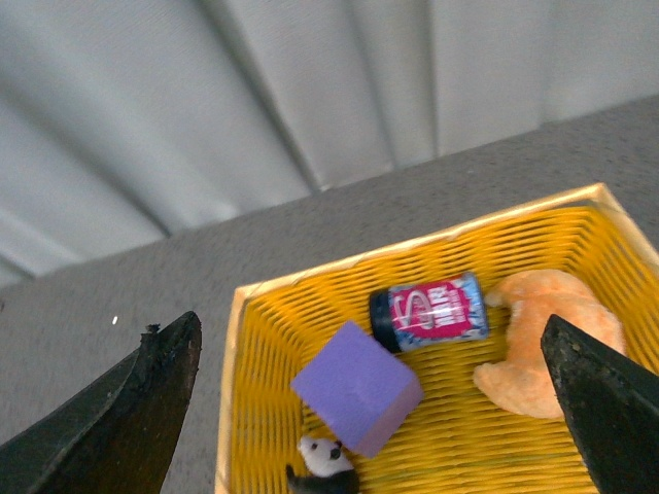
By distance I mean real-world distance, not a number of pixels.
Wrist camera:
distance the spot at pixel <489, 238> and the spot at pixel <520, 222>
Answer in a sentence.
The actual distance between the spot at pixel <489, 238> and the spot at pixel <520, 222> is close to 23 mm.

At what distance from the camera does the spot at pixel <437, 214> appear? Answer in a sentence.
In camera coordinates, the spot at pixel <437, 214> has a depth of 378 mm.

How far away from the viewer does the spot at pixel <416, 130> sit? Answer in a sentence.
From where the picture was taken, the spot at pixel <416, 130> is about 389 mm away.

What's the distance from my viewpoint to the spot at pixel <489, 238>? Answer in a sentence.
The distance from the camera to the spot at pixel <489, 238> is 294 mm.

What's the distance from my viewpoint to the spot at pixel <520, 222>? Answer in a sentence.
The spot at pixel <520, 222> appears at a camera distance of 287 mm.

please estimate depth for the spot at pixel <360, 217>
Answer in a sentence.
The distance from the camera to the spot at pixel <360, 217> is 404 mm.

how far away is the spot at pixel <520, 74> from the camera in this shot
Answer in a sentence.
In this image, the depth of the spot at pixel <520, 74> is roughly 339 mm.

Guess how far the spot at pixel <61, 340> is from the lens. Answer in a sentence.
The scene depth at the spot at pixel <61, 340> is 451 mm.

